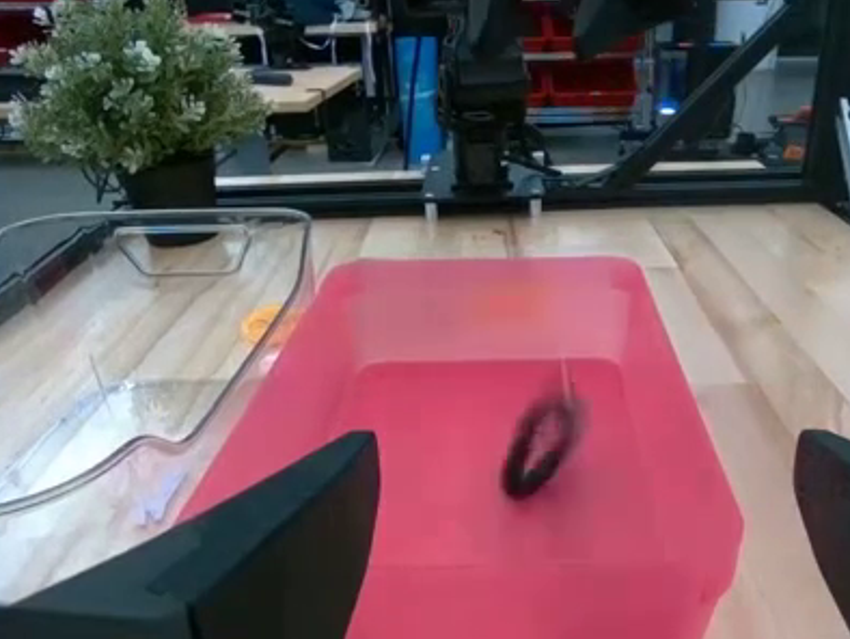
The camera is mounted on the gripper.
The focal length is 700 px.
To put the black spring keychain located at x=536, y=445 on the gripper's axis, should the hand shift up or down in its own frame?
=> It's down.
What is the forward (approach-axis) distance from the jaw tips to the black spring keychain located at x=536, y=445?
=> Around 23.7 centimetres to go.
